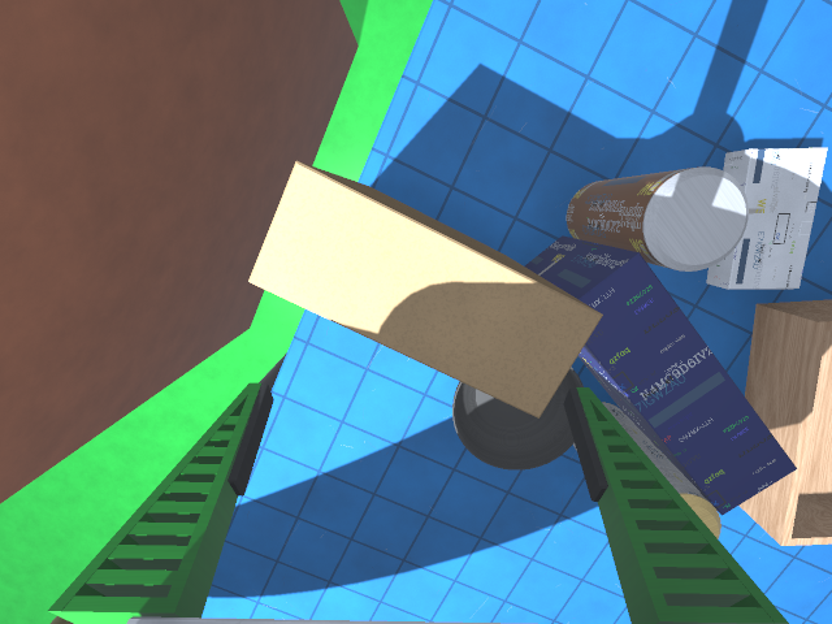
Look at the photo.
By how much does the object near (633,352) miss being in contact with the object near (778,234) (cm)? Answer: 6.8 cm
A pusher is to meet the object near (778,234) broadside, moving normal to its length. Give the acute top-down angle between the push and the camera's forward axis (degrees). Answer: 89°
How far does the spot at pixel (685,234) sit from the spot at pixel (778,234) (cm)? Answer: 16.8 cm
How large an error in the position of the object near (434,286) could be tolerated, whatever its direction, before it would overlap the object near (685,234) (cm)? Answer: 5.4 cm
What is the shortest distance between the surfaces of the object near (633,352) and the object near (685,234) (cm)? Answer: 0.5 cm
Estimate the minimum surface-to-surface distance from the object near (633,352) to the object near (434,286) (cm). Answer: 1.5 cm
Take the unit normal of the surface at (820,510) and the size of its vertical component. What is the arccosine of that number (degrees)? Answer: 90°
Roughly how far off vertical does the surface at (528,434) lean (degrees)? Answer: 51°
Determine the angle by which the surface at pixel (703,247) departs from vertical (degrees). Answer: 90°
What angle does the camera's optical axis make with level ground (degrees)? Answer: 76°
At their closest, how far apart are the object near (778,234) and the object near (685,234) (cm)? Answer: 6.8 cm
